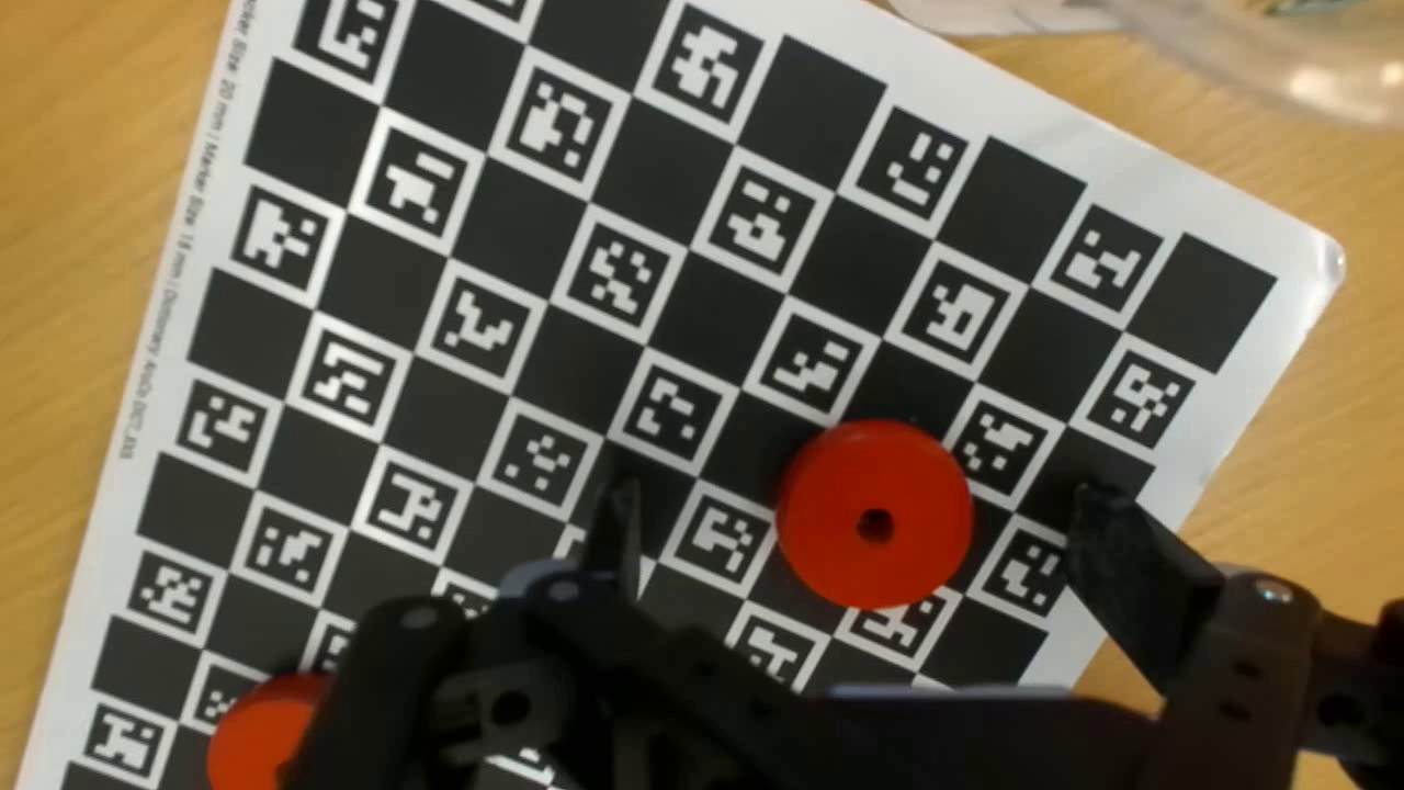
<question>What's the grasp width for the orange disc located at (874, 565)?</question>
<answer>Measured across, the orange disc located at (874, 565) comes to 0.04 m.</answer>
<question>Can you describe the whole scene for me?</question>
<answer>A white sheet or board printed with black squares and small square markers lies at an angle on a light wood surface. Two round red-orange pieces rest on it, one of them partly hidden by the black gripper reaching in from the bottom. Part of a clear, shiny object is visible in the top right corner.</answer>
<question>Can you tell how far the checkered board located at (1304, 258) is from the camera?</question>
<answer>Measured from the camera, the checkered board located at (1304, 258) is 0.15 m away.</answer>
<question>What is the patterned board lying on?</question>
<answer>It is lying on a light wooden surface.</answer>
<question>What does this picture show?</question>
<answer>A dark robotic gripper is held over a black-and-white checkered marker board with red-orange discs on it, all on a wooden surface.</answer>
